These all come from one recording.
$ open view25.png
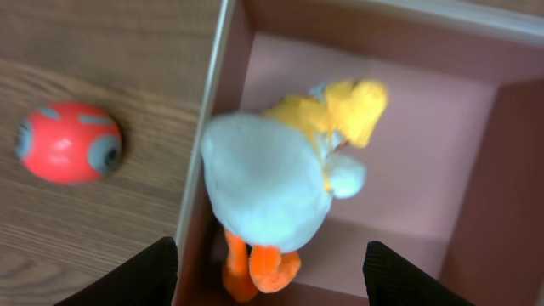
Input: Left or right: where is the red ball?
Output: left
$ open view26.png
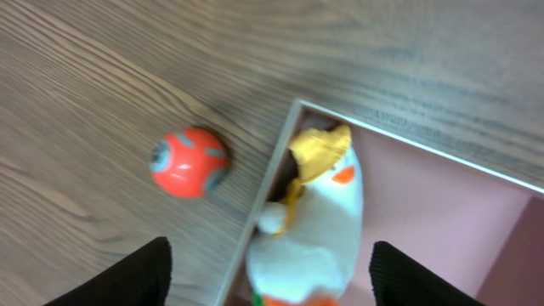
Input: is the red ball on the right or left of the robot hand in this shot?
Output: left
